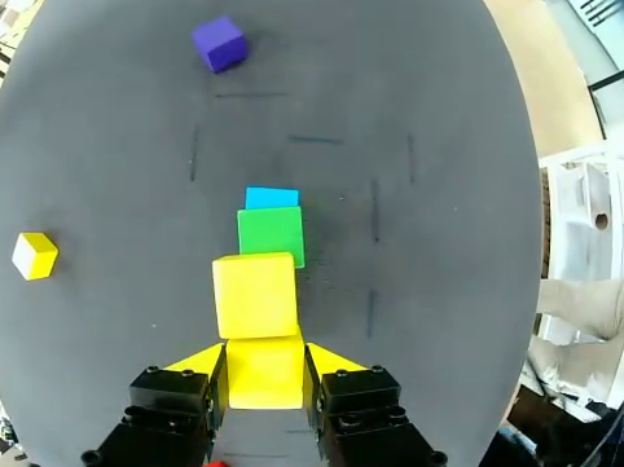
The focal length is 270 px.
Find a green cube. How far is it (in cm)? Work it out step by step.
Pixel: (268, 230)
Endpoints: (240, 240), (302, 236)
Apparent size = √((302 - 240)² + (240 - 236)²) = 62 px
Real size ≈ 2.9 cm
Distance from the camera = focal length × real size / apparent size = 270 × 2.9 / 62 = 12.6 cm
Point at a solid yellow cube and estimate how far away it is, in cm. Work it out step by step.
Pixel: (254, 283)
Endpoints: (252, 255), (257, 337)
Apparent size = √((257 - 252)² + (337 - 255)²) = 82 px
Real size ≈ 3.0 cm
Distance from the camera = focal length × real size / apparent size = 270 × 3.0 / 82 = 9.9 cm
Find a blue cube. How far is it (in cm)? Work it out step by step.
Pixel: (259, 195)
Endpoints: (246, 197), (298, 197)
Apparent size = 298 - 246 = 52 px
Real size ≈ 3.0 cm
Distance from the camera = focal length × real size / apparent size = 270 × 3.0 / 52 = 15.6 cm
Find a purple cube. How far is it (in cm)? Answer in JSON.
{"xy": [219, 40], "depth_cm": 15.1}
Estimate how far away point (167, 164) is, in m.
0.184
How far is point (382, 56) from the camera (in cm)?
18.0
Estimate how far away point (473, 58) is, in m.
0.177
